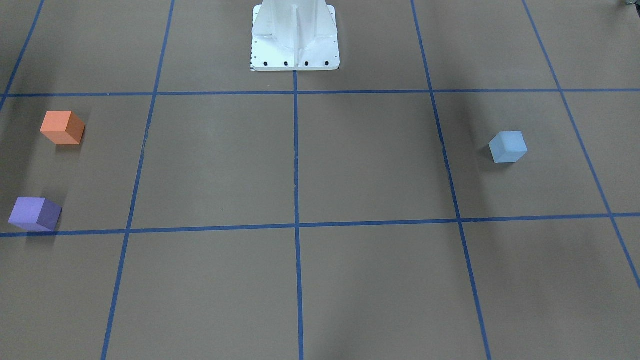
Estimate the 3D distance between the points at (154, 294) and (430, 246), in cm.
63.6
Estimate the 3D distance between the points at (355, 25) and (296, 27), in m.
0.26
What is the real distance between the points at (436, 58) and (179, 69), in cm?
78.0
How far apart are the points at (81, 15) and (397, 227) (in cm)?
114.8
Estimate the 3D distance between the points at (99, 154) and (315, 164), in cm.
55.4
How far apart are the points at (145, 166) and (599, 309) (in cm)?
113.4
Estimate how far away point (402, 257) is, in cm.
81.3
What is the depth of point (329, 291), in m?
0.78
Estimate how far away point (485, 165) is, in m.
0.93
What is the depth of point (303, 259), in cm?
80.4
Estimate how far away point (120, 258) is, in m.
0.78
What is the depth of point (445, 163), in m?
0.92
